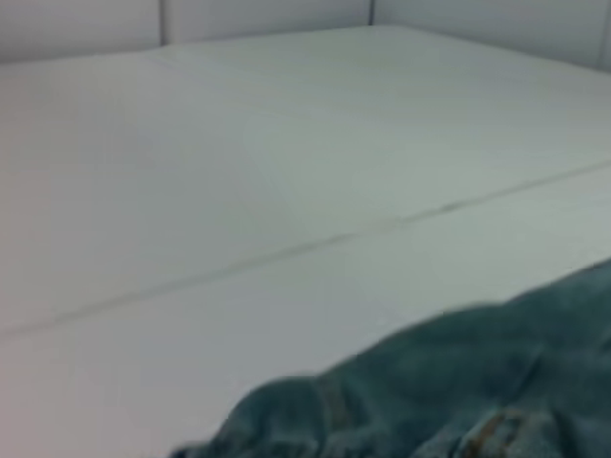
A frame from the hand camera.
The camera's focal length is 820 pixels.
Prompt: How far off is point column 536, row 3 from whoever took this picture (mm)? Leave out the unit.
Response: 1087

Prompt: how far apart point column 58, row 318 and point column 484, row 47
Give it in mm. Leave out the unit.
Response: 873

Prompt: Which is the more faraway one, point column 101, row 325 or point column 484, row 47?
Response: point column 484, row 47

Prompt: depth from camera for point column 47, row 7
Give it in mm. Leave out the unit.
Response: 941

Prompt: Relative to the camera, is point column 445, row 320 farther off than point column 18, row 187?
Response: no

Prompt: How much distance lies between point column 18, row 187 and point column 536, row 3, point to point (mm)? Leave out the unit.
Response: 766

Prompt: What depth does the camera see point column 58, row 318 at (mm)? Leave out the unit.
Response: 420

